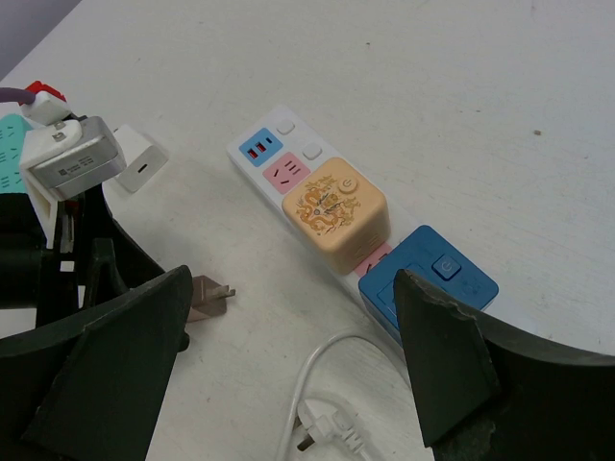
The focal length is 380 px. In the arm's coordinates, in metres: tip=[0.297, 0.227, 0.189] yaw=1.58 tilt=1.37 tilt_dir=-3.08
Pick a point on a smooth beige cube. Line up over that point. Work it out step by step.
Smooth beige cube: pixel (336, 206)
Where the gripper would land: (349, 353)
Error right in the picture ≈ 0.007 m, after correcting for the viewing angle (in raw pixels, the point is left of the landing spot)
Error up in the picture ≈ 0.079 m
Picture right, in the arm's axes = (cos(yaw), sin(yaw)) = (cos(1.58), sin(1.58)) = (-0.009, 1.000)
Picture up, in the arm's axes = (-sin(yaw), cos(yaw)) = (-1.000, -0.009)
Move = error right × picture right + error up × picture up = 0.007 × (-0.009, 1.000) + 0.079 × (-1.000, -0.009) = (-0.079, 0.006) m
Target = tip + move = (0.297, 0.227) + (-0.079, 0.006) = (0.218, 0.233) m
Distance to move = √((-0.079)² + 0.006²) = 0.079 m
Lined up before the move (within 0.02 m)? 0.079 ≥ 0.02, so no
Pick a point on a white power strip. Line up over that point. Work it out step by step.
White power strip: pixel (295, 149)
Where the gripper would land: (349, 353)
Error right in the picture ≈ -0.038 m
Error up in the picture ≈ 0.179 m
Picture right, in the arm's axes = (cos(yaw), sin(yaw)) = (cos(1.58), sin(1.58)) = (-0.009, 1.000)
Picture up, in the arm's axes = (-sin(yaw), cos(yaw)) = (-1.000, -0.009)
Move = error right × picture right + error up × picture up = -0.038 × (-0.009, 1.000) + 0.179 × (-1.000, -0.009) = (-0.179, -0.040) m
Target = tip + move = (0.297, 0.227) + (-0.179, -0.040) = (0.118, 0.187) m
Distance to move = √((-0.179)² + (-0.040)²) = 0.183 m
Lined up before the move (within 0.02 m)? 0.183 ≥ 0.02, so no
